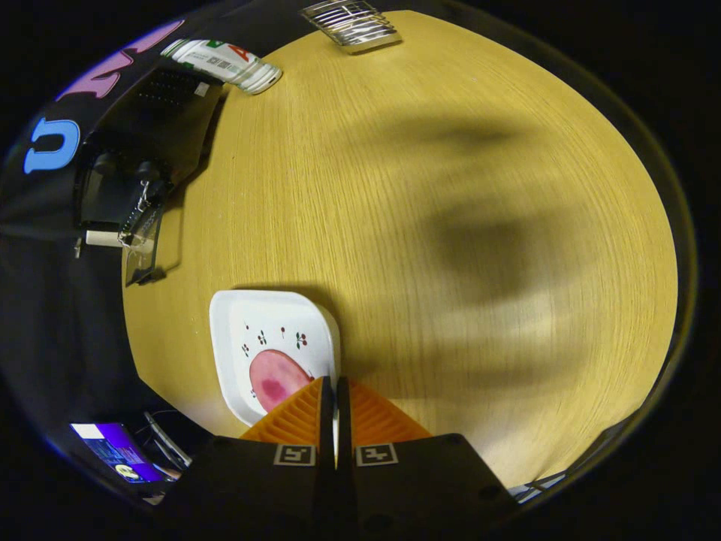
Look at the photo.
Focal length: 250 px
the surface at (292, 237) observed depth ... 186 millimetres
range to the white plate near (259, 322) ... 188 millimetres
the surface at (412, 269)-the surface at (328, 294) closer to camera ... the surface at (412, 269)
